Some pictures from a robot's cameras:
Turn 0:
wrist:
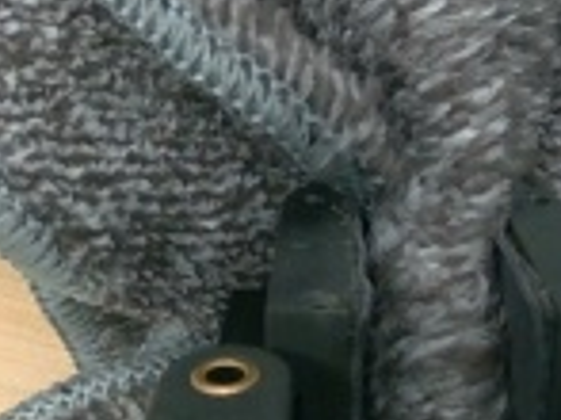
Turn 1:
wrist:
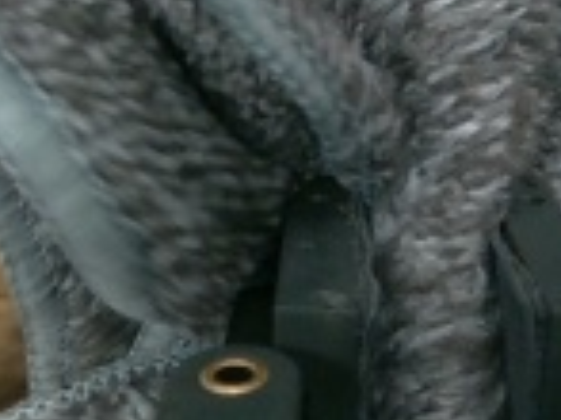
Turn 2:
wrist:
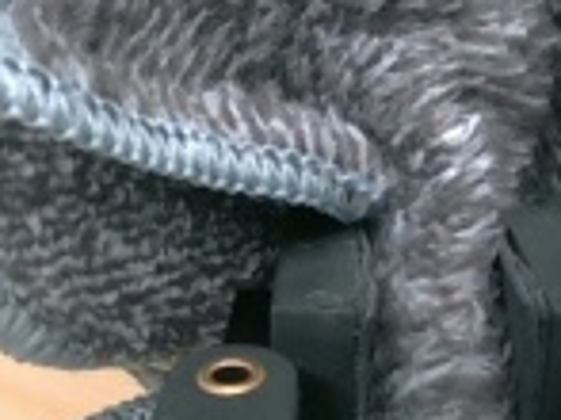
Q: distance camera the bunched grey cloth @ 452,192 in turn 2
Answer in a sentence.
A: Its depth is about 0.087 metres.
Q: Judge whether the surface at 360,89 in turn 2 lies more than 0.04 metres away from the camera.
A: yep
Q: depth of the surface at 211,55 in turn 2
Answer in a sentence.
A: I'd say 0.088 metres.
